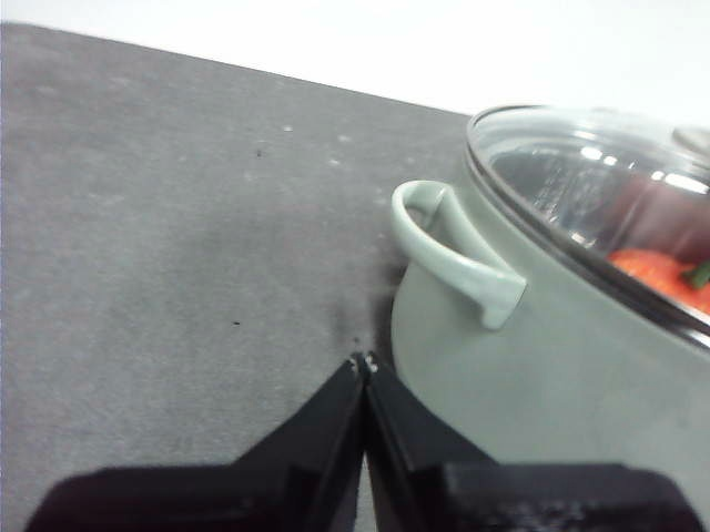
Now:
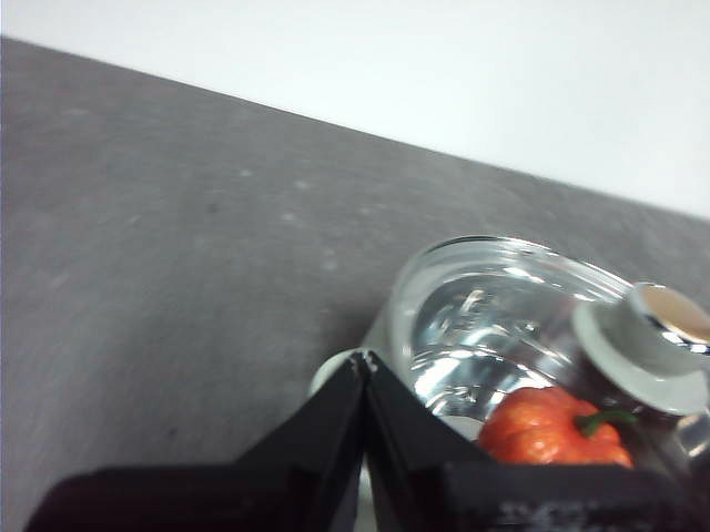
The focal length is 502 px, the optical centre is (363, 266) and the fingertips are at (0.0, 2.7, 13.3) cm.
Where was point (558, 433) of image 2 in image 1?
[664, 281]
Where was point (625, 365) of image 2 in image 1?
out of view
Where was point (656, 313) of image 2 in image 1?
out of view
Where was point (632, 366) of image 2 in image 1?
out of view
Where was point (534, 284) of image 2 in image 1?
[607, 166]
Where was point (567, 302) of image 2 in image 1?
[643, 185]
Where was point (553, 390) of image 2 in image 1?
[649, 251]
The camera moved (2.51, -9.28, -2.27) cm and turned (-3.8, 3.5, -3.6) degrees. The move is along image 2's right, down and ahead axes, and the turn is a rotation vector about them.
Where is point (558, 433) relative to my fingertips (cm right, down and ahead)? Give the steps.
Match in image 1: (664, 281)
Lens distortion: small
Without the rotation = (664, 281) rotated by (3.8, -3.5, 3.6) degrees = (623, 265)
Parallax in y = 265 - 433 = -168 px
Pixels from centre = 265 - 266 = -1 px
Depth = (focal length * move down - pixels from centre * move ahead) / parallax = (502 * (-9.28) - (-1) * (-2.27)) / (-168) = (-4658.56 - 2.27) / (-168) = -4660.83 / (-168) = 27.7 cm
Right of the camera = (x - centre x) * depth / focal length = (558 - 363) * 27.7 / 502 = 10.8 cm
Down from the camera = (y - centre y) * depth / focal length = (433 - 266) * 27.7 / 502 = 9.2 cm
Offset = (right, down, depth) - fingertips = (10.8, 9.2, 27.7) - (0.0, 2.7, 13.3) = (10.8, 6.5, 14.4) cm
Between the fingers? no
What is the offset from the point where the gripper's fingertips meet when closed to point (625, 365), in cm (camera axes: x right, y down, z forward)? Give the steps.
Match in image 1: out of view, so can't triangulate
Depth: about 23.4 cm
Right of the camera = (x - centre x) * depth / focal length = (625 - 363) * 23.4 / 502 = 12.2 cm
Down from the camera = (y - centre y) * depth / focal length = (365 - 266) * 23.4 / 502 = 4.6 cm
Offset = (right, down, depth) - fingertips = (12.2, 4.6, 23.4) - (0.0, 2.7, 13.3) = (12.2, 1.9, 10.1) cm
Between the fingers? no
